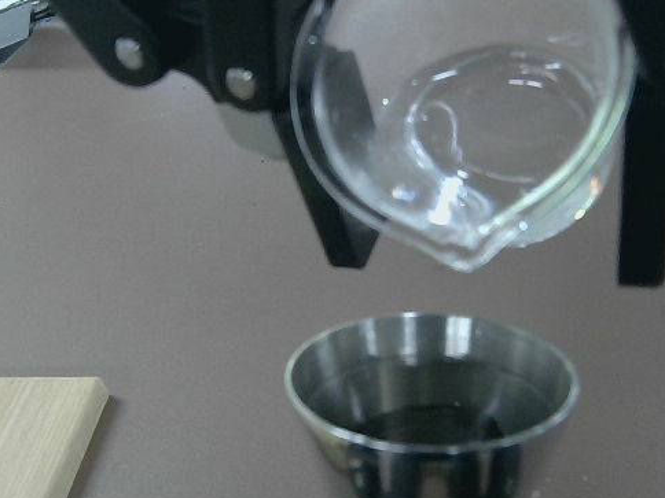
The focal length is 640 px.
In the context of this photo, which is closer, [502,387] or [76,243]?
[502,387]

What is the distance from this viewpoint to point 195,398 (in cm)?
35.8

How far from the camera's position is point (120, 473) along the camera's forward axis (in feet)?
1.08

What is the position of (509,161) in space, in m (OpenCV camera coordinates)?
(0.031, -0.016, 0.111)

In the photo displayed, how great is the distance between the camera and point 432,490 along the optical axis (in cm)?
8.9

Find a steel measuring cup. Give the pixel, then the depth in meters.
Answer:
[432,397], 0.123 meters

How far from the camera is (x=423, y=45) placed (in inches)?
4.42

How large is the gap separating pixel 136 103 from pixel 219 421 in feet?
1.27

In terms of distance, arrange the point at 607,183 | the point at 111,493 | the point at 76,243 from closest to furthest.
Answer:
the point at 111,493
the point at 607,183
the point at 76,243

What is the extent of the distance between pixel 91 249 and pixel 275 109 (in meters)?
0.40

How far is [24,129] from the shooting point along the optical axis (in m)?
0.61

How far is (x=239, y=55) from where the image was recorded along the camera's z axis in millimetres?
100

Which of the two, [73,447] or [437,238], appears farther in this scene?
[73,447]

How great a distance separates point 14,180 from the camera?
0.55 m

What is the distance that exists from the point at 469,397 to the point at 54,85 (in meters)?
0.67

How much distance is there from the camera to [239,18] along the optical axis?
95 millimetres

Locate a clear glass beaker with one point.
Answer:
[466, 107]

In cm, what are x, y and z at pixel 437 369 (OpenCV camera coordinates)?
(2.0, 2.3, 12.2)

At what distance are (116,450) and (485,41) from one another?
0.999 ft
